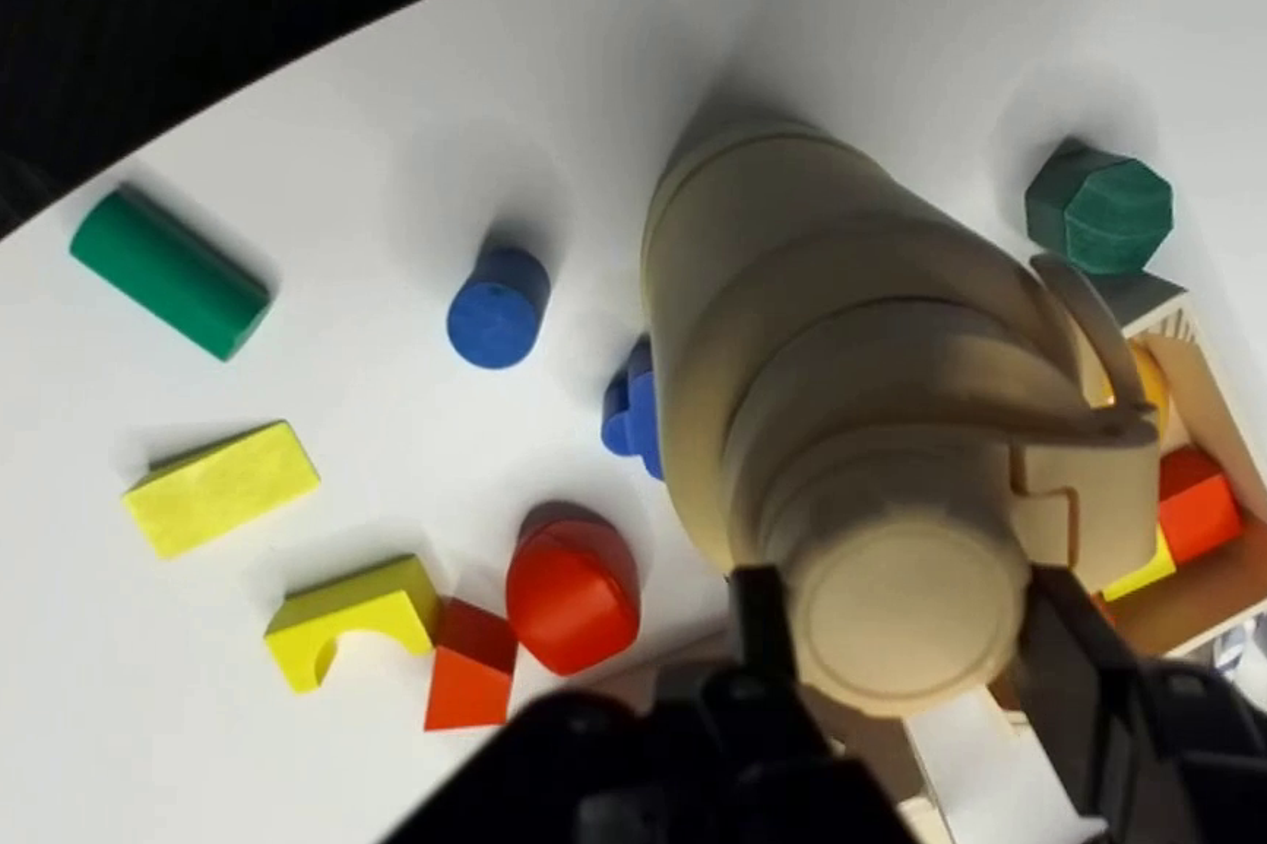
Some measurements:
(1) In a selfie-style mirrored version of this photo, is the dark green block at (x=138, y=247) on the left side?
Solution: no
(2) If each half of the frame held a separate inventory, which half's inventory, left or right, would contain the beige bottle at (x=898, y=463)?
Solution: right
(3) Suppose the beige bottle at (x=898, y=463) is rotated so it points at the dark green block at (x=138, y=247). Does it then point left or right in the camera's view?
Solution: left
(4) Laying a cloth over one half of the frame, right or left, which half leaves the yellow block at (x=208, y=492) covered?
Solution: left
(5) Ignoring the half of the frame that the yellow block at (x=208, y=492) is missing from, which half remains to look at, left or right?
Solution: left
